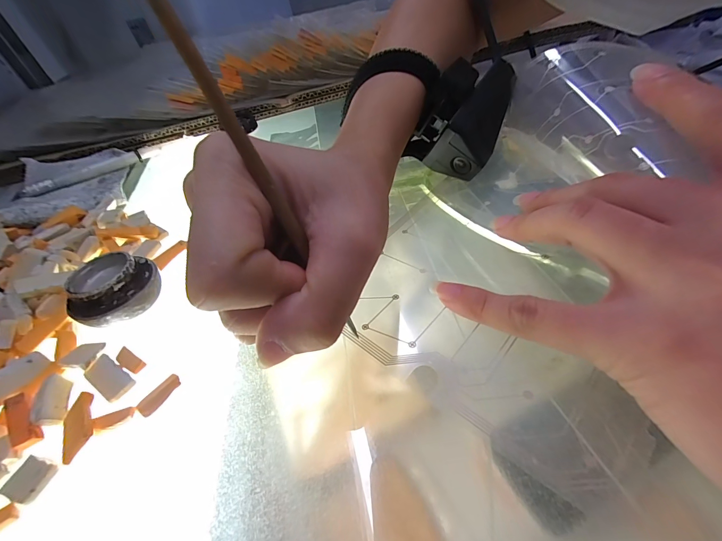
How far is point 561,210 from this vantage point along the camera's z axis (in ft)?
0.360

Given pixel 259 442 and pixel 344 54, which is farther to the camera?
pixel 344 54

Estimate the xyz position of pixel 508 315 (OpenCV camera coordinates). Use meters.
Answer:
(0.048, 0.015, 0.105)

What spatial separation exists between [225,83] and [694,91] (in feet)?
1.095

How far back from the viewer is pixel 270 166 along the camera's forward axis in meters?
0.091

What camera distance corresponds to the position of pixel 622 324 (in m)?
0.083

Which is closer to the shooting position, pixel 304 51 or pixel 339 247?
pixel 339 247

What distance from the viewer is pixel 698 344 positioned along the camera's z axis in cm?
7.0

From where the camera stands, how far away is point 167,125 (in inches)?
12.01

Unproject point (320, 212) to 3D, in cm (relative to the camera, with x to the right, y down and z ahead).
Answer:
(-1.2, -1.8, 9.7)

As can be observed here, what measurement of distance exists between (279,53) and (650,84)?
0.987 ft

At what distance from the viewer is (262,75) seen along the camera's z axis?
12.16 inches

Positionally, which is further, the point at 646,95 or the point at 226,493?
the point at 646,95

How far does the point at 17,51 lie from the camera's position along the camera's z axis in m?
0.500

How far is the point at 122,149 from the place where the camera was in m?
0.303

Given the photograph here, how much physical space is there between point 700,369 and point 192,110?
0.376 metres

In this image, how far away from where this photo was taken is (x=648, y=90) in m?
0.116

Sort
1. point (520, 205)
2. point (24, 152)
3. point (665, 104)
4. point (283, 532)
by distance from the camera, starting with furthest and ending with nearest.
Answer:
point (24, 152) → point (520, 205) → point (665, 104) → point (283, 532)

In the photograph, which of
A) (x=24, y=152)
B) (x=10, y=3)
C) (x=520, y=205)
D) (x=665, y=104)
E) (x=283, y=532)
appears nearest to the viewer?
(x=283, y=532)

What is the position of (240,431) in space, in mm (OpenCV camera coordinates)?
(-41, 54, 108)

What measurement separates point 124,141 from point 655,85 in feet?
1.251
